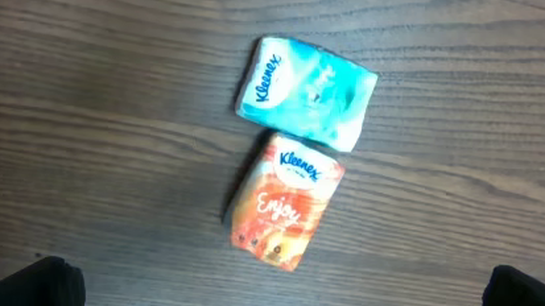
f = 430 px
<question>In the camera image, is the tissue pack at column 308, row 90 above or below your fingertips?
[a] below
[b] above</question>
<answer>[b]</answer>
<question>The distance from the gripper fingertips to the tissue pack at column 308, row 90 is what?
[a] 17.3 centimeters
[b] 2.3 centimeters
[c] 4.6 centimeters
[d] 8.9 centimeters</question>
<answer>[a]</answer>
